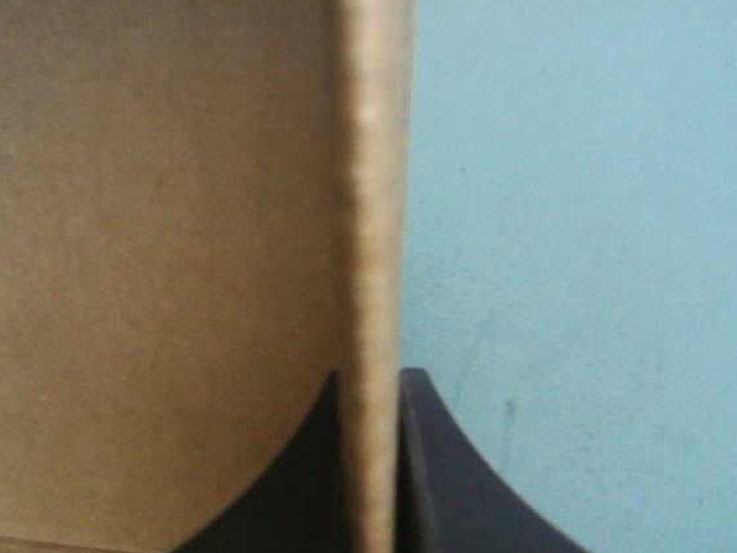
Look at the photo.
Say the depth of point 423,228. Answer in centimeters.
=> 39.6
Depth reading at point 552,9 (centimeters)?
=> 42.7
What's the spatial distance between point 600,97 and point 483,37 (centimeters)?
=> 8.6
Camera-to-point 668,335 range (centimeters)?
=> 38.5
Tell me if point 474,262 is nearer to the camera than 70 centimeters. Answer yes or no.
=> Yes.
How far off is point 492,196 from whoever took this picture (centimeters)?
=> 40.0
